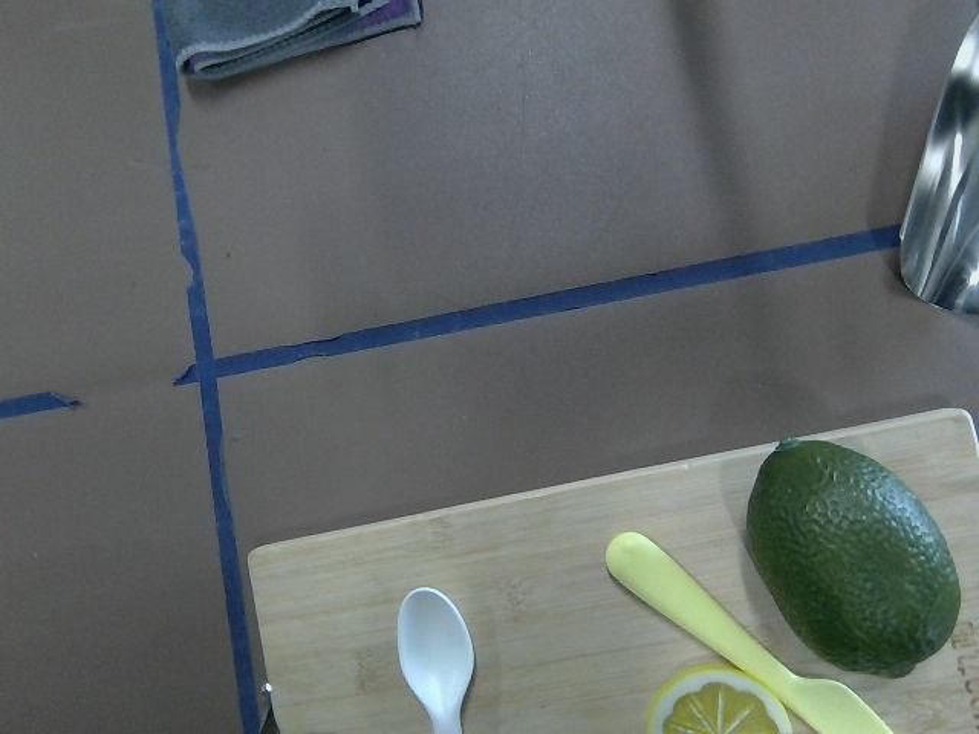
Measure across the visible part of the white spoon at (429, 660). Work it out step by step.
Physical size ≈ 3.3 cm
Opposite edges: (400, 660), (473, 660)
Size in pixels = 473 - 400 = 73 px
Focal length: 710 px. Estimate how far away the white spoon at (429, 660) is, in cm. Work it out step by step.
Distance from the camera = focal length · physical size / size in pixels = 710 · 3.3 / 73 = 32.1 cm
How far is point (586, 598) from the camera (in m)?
0.316
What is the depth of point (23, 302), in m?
0.385
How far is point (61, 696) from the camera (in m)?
0.366
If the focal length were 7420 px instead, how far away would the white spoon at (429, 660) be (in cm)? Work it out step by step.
Distance from the camera = focal length · physical size / size in pixels = 7420 · 3.3 / 73 = 335.4 cm
